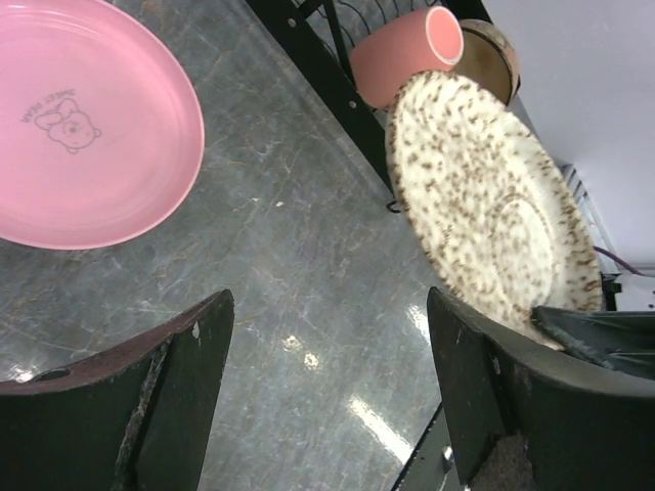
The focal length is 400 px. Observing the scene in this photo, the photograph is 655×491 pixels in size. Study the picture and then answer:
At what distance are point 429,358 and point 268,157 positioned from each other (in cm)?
33.5

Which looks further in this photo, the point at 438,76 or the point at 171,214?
the point at 171,214

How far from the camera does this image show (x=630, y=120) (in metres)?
0.68

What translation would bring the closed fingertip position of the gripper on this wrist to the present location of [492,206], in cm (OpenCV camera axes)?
(8.3, -3.9, 5.5)

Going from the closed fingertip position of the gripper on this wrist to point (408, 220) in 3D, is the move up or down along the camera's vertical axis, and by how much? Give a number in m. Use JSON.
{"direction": "up", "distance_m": 0.029}

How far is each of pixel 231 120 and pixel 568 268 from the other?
1.059 feet

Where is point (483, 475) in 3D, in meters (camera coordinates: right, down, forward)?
(0.035, 0.053, 0.093)

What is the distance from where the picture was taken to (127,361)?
8.2cm

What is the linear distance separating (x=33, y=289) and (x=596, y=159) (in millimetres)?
889

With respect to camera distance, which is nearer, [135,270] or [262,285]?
[135,270]

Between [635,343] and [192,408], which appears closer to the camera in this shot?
[192,408]

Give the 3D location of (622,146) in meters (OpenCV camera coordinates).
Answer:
(0.522, -0.181, 0.717)

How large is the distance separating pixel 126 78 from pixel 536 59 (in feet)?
2.18

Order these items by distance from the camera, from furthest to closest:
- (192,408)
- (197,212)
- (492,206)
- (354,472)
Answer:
(354,472) → (197,212) → (492,206) → (192,408)

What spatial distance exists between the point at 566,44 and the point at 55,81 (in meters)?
0.72

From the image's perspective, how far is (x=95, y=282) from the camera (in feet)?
1.07

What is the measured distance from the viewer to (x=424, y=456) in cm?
52.0

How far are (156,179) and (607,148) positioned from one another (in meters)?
0.78

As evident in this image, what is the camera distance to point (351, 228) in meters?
0.48

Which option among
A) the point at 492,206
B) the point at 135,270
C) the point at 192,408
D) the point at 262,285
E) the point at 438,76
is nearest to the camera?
the point at 192,408

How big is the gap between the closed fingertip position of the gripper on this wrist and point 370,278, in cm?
34.3

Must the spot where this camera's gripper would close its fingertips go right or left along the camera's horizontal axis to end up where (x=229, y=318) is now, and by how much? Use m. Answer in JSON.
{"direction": "left", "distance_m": 0.036}

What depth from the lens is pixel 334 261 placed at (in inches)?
18.11

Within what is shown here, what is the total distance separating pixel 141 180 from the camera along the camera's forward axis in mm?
342

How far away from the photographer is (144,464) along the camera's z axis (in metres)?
0.08

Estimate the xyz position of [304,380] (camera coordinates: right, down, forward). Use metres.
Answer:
(-0.031, 0.143, 0.430)

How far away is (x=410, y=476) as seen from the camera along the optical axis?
506 millimetres
